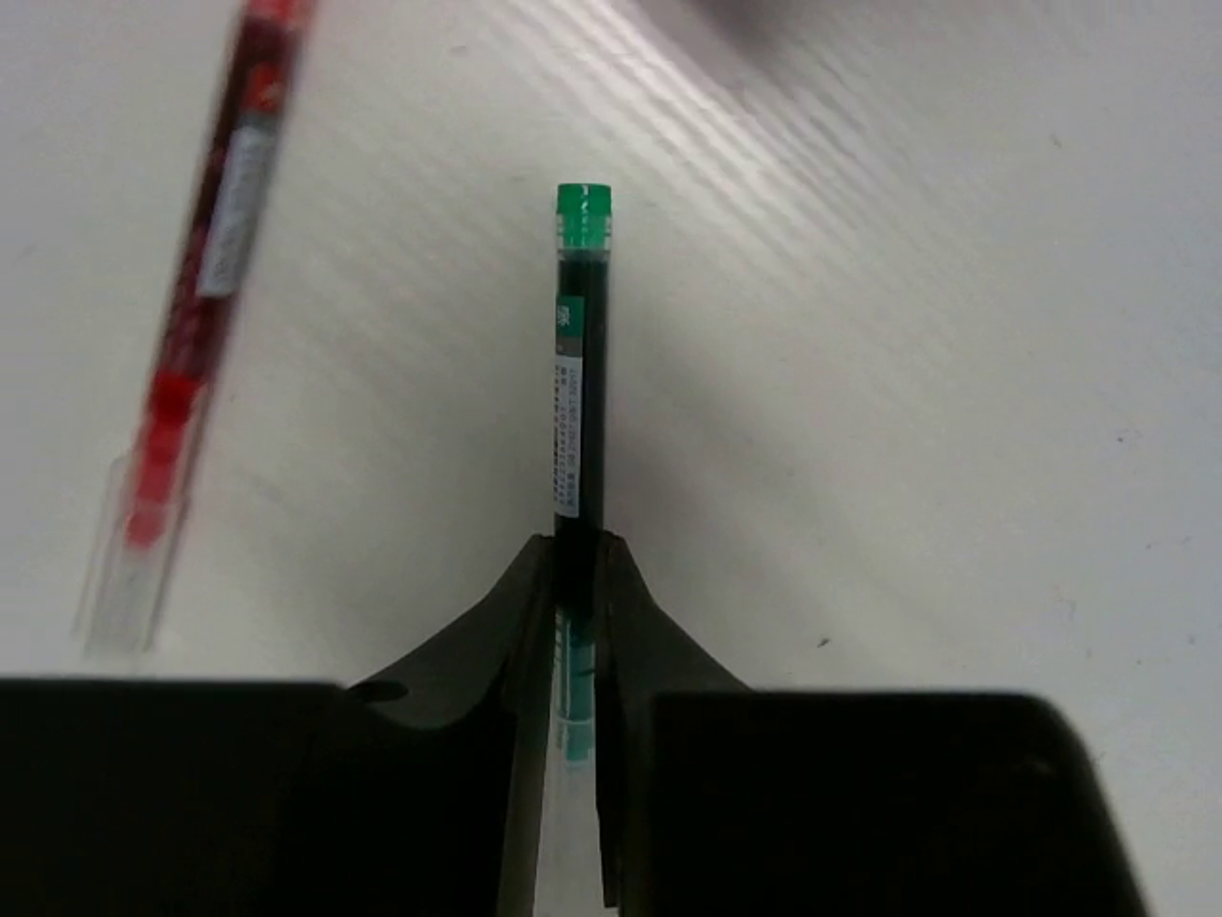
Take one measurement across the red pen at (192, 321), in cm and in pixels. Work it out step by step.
True span ≈ 1.1 cm
Opposite edges: (167, 315), (226, 330)
Apparent span = √((226 − 167)² + (330 − 315)²) = 61 px
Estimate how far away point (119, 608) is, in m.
0.162
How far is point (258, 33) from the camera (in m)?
0.126
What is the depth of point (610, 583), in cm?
11.5
